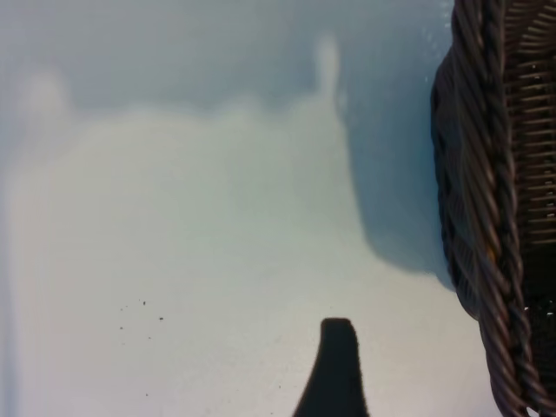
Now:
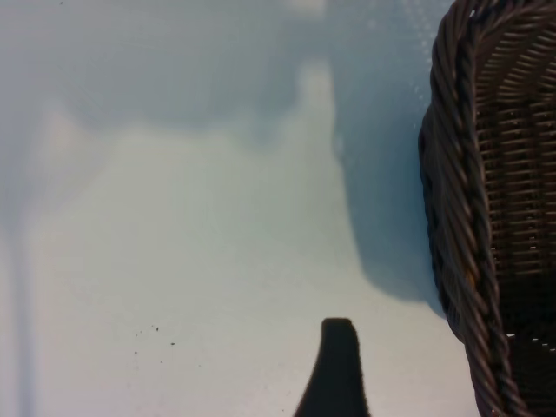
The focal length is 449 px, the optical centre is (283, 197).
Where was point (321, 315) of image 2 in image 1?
[321, 287]
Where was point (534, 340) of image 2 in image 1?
[549, 314]
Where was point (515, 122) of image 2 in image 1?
[537, 76]
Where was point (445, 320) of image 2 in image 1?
[453, 292]
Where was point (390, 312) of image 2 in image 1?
[394, 283]
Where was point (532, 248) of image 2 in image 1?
[550, 215]
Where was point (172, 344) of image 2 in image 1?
[160, 318]
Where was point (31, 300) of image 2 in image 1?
[6, 273]
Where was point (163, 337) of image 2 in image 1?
[151, 311]
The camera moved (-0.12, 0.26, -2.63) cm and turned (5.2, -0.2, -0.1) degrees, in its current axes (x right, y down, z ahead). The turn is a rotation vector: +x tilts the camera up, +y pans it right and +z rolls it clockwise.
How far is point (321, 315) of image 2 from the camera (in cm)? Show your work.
Match in image 1: (321, 287)
Lens distortion: small
Without the rotation = (321, 287) rotated by (-5.2, 0.2, 0.1) degrees = (323, 330)
Disparity in y = 330 - 315 = 15 px
Pixels from centre = 330 - 197 = 133 px
Depth = (focal length × move down - pixels from centre × move ahead) / disparity = (449 × 0.26 - 133 × (-2.63)) / 15 = (116.74 - (-349.79)) / 15 = 466.53 / 15 = 31.1 cm
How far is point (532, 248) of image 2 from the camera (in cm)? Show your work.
Match in image 1: (550, 215)
Lens distortion: small
Without the rotation = (550, 215) rotated by (-5.2, 0.2, 0.1) degrees = (554, 257)
Disparity in x = 554 - 532 = 22 px
Pixels from centre = 554 - 283 = 271 px
Depth = (focal length × move right - pixels from centre × move ahead) / disparity = (449 × (-0.12) - 271 × (-2.63)) / 22 = (-53.88 - (-712.73)) / 22 = 658.85 / 22 = 29.9 cm
